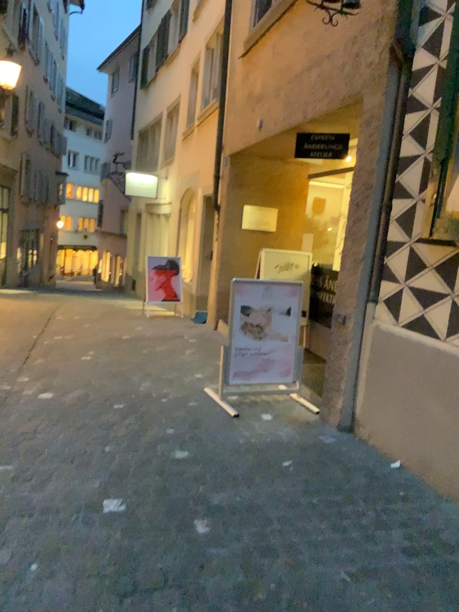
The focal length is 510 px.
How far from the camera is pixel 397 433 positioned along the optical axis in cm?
319

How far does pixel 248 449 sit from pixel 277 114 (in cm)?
330

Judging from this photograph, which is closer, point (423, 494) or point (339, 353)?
point (423, 494)

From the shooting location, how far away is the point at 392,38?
334cm

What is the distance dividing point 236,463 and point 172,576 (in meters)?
1.09

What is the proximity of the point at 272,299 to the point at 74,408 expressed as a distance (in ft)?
5.75

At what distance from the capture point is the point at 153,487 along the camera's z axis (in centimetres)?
261

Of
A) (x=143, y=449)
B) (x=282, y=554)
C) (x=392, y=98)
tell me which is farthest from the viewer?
(x=392, y=98)

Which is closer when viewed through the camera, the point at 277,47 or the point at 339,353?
the point at 339,353

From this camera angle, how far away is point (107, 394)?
407 cm

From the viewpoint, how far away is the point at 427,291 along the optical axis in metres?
3.02

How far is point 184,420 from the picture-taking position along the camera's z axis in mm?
3637

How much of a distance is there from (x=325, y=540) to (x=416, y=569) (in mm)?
380

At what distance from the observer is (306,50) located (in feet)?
15.0

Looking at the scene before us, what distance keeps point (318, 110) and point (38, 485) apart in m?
3.57

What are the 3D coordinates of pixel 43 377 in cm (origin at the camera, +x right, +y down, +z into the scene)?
(-160, 68, 438)

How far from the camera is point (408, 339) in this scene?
10.3 feet

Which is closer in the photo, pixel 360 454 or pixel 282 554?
pixel 282 554

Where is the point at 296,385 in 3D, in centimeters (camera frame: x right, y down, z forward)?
(61, 76, 452)

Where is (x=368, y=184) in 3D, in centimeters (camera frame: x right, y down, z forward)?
(97, -80, 351)

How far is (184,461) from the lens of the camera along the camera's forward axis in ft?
9.71

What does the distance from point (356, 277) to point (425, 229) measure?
0.68m

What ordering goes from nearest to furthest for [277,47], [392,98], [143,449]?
[143,449]
[392,98]
[277,47]
